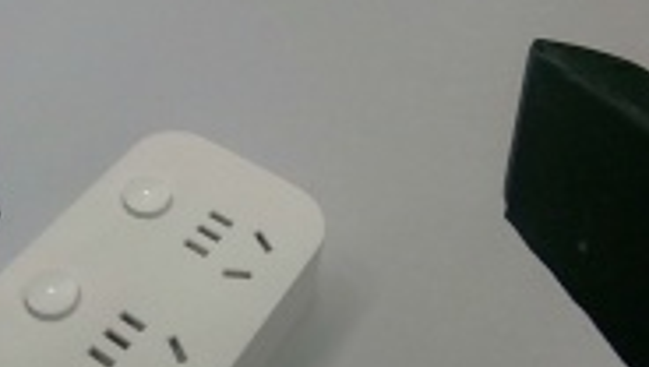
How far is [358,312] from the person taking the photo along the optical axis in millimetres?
246

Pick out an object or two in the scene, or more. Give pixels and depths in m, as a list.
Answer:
- power strip (128, 351): 0.190 m

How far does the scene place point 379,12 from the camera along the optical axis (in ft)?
1.158

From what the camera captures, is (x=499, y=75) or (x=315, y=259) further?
(x=499, y=75)

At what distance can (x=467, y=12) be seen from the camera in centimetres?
36.1

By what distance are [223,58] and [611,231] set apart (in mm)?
242

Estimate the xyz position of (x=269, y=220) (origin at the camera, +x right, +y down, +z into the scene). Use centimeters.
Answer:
(-1.7, 1.1, 22.4)

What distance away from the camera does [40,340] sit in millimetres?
187

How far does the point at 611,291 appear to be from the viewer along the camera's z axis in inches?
3.74

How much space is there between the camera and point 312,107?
0.305 metres

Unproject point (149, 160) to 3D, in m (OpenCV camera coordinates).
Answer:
(-0.054, -0.007, 0.232)

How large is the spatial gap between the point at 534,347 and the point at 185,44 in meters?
0.178

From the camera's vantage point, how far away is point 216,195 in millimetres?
227

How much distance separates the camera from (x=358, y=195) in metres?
0.277

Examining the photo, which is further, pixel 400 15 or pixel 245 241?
pixel 400 15

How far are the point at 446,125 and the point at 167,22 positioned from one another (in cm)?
12.6

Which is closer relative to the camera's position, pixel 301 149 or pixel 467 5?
pixel 301 149
